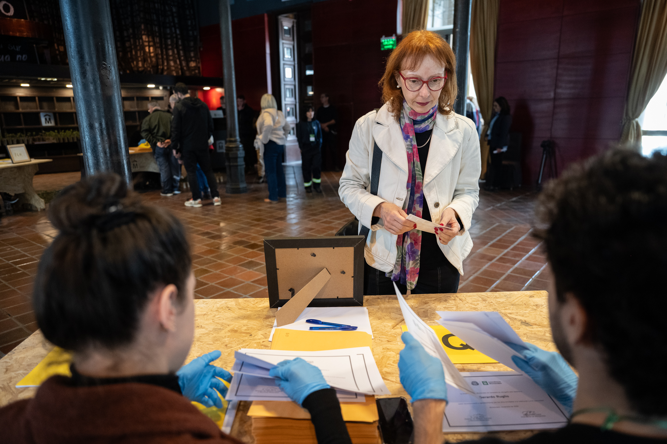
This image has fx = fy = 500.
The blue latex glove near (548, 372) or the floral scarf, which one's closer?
The blue latex glove.
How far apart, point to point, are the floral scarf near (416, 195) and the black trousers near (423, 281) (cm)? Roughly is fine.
Approx. 30 centimeters.
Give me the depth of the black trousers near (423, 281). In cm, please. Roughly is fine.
Approx. 171 centimeters.
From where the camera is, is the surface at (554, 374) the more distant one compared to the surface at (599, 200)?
Yes.
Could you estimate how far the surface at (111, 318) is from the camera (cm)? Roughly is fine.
Approx. 75 centimeters.
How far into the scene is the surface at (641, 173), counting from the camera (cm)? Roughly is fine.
Approx. 66 centimeters.
